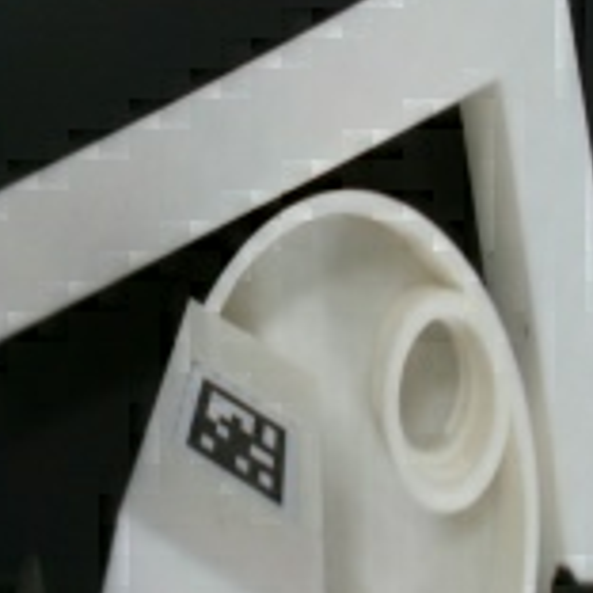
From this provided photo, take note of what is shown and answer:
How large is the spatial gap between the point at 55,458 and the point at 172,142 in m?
0.073

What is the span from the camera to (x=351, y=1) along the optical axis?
0.603 ft

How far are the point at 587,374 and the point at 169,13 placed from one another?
0.130 metres

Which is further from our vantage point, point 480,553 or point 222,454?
point 480,553

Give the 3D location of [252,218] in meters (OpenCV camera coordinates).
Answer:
(-0.013, -0.014, 0.184)

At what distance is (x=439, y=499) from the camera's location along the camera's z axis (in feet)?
0.520

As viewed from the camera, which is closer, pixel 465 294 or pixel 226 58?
pixel 465 294

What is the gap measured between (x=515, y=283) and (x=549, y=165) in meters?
0.020

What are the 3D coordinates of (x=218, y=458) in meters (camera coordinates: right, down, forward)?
(-0.015, 0.018, 0.115)

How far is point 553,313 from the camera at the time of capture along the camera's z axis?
0.529ft

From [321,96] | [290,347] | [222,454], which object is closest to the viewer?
[222,454]

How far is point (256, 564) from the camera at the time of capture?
100 millimetres

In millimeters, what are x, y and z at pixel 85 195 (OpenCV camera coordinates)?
(-53, -14, 148)

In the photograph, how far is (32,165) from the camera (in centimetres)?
17.7

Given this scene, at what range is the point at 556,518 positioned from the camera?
0.166m

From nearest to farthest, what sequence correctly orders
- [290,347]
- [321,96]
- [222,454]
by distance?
[222,454], [321,96], [290,347]

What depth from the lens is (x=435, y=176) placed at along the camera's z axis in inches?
7.38

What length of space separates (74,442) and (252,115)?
3.25 inches

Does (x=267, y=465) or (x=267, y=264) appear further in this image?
(x=267, y=264)

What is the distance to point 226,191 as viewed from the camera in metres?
0.152

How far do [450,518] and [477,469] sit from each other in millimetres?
24

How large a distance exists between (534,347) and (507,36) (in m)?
0.046

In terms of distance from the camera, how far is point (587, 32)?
7.52 inches
